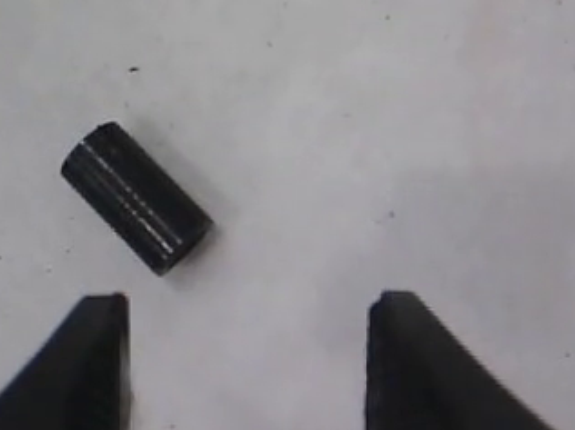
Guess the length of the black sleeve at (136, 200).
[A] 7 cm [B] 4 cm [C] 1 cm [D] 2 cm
[B]
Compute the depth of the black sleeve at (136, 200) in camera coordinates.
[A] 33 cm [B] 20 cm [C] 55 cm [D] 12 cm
[B]
